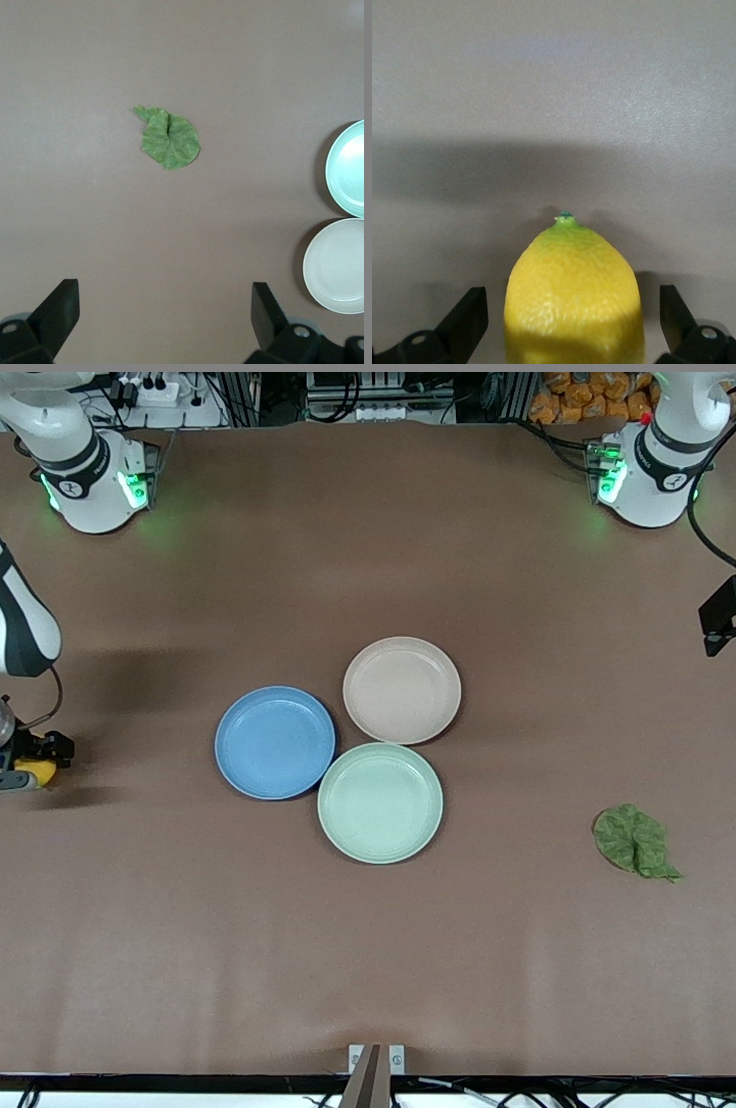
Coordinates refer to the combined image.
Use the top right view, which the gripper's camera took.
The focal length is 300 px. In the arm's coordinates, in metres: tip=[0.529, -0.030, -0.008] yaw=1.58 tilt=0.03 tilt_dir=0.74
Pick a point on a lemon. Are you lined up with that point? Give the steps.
Lemon: at (574, 296)
Going straight down, the gripper lands at: (574, 289)
Gap right in the picture ≈ 0.003 m
Gap up in the picture ≈ 0.026 m, after correcting for the viewing angle (in raw pixels, the point is below the landing spot)
Picture right, in the arm's axes = (cos(yaw), sin(yaw)) = (cos(1.58), sin(1.58)) = (-0.009, 1.000)
Picture up, in the arm's axes = (-sin(yaw), cos(yaw)) = (-1.000, -0.009)
Move = gap right × picture right + gap up × picture up = 0.003 × (-0.009, 1.000) + 0.026 × (-1.000, -0.009) = (-0.026, 0.003) m
Goal = tip + move = (0.529, -0.030) + (-0.026, 0.003) = (0.503, -0.027) m
Distance to move = √((-0.026)² + 0.003²) = 0.026 m
Lined up (within 0.02 m)? 0.026 ≥ 0.02, so no
